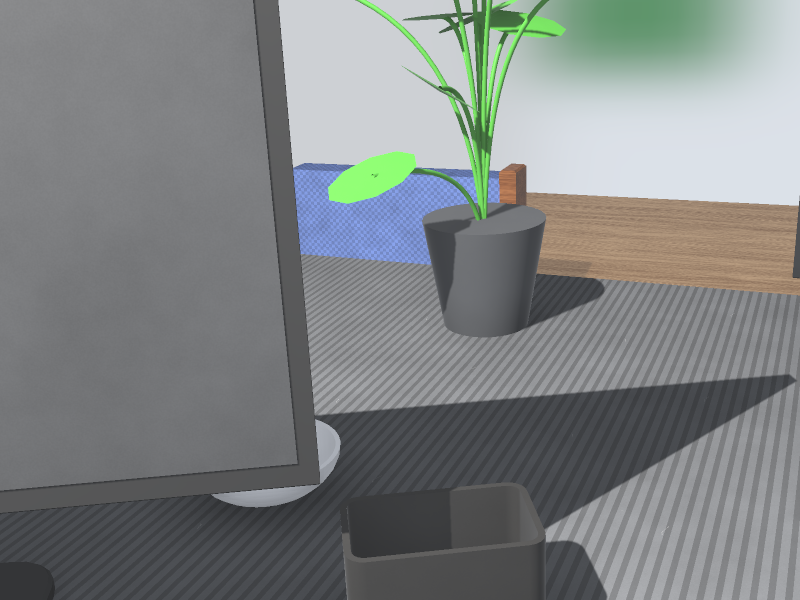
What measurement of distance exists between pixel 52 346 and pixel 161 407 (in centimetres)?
5.0

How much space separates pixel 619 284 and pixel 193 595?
1.817 ft

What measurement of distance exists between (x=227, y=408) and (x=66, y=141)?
12.6 cm

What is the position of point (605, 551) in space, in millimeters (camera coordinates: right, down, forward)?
(110, 135, 521)

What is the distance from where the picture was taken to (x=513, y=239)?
0.78 m

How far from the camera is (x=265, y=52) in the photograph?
36.4 cm

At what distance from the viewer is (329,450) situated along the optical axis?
60.8 cm

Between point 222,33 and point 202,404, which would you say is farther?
point 202,404

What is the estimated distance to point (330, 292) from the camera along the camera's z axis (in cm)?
94.6

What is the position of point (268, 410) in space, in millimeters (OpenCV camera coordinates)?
(-56, 47, 411)

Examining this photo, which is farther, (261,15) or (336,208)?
(336,208)

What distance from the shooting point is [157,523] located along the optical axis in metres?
0.57

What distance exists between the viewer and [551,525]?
547 millimetres

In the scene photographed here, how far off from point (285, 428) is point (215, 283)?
0.232ft

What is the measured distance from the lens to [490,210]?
84.1cm

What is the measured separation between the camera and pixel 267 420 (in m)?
0.41

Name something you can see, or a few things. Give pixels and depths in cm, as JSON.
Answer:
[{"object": "bin", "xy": [444, 530], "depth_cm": 49.1}]

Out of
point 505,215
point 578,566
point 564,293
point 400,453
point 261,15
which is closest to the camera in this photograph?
point 261,15
